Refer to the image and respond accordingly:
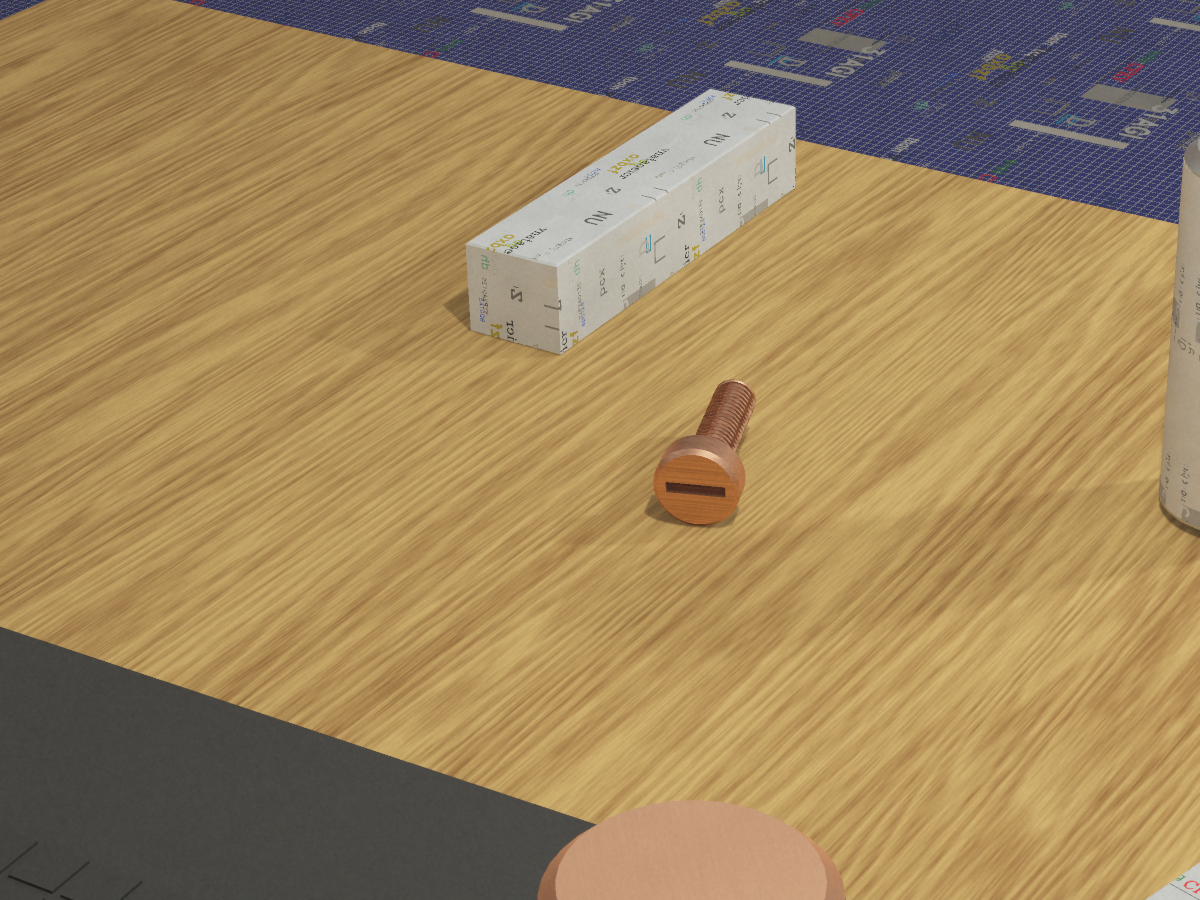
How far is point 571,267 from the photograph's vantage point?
107.7 cm

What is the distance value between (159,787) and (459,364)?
0.299 meters

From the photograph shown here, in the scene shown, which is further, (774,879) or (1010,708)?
(1010,708)

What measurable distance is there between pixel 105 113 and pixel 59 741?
537 mm

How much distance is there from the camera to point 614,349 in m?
1.090

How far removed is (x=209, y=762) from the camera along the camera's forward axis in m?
0.836

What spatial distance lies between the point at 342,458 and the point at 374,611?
10.6 centimetres

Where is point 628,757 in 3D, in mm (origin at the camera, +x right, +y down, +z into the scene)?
(9, 93, 852)

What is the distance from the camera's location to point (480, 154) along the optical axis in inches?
49.73

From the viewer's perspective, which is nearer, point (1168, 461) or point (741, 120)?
point (1168, 461)

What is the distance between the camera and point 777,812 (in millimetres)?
825

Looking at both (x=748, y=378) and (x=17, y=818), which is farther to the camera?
(x=748, y=378)

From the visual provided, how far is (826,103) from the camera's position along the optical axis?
3.104 m

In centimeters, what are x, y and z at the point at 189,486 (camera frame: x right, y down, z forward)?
(-14.7, 1.3, 100.7)

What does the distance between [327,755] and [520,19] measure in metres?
2.601

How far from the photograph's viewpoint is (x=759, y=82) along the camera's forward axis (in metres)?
3.165

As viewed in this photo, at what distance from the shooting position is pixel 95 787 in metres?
0.827

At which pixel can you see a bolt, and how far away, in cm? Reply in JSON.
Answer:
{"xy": [707, 461], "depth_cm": 95.6}
